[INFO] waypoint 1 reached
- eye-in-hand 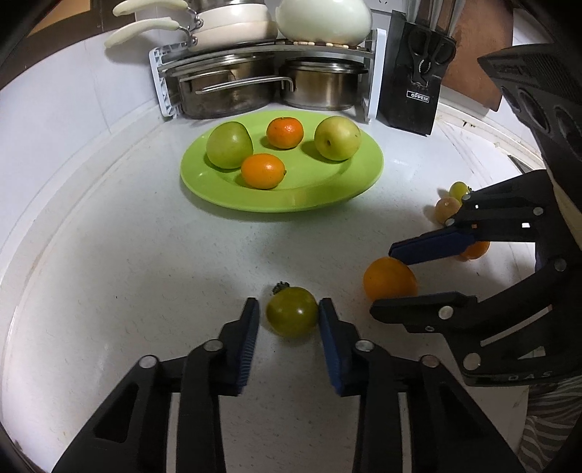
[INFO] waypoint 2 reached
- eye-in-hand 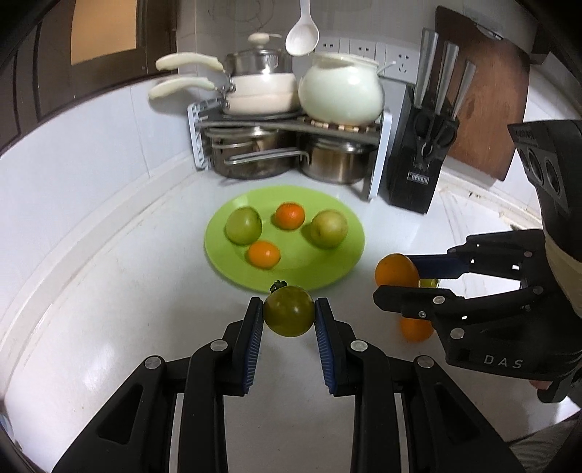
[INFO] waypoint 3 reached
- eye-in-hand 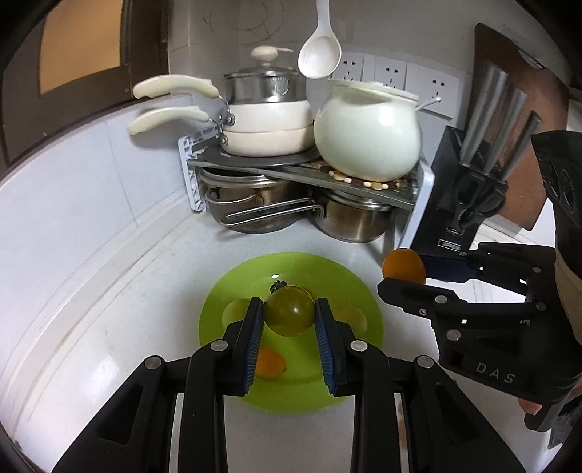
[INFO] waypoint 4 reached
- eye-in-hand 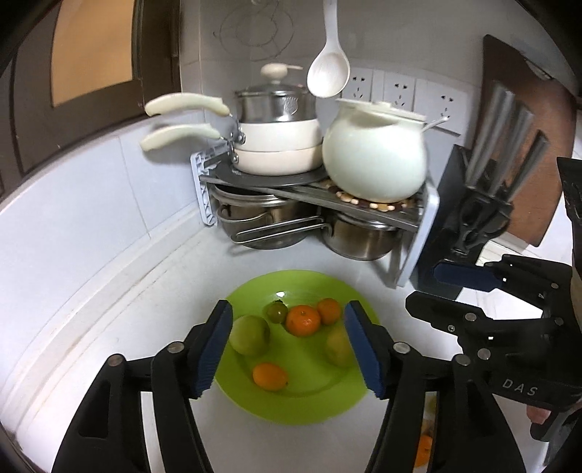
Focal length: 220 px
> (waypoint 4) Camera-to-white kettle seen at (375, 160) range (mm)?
234 mm
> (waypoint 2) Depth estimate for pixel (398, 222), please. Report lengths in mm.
360 mm
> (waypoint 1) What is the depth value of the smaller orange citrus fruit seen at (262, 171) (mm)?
179 mm
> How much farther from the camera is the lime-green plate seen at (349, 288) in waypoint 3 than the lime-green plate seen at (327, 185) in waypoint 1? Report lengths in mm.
104 mm
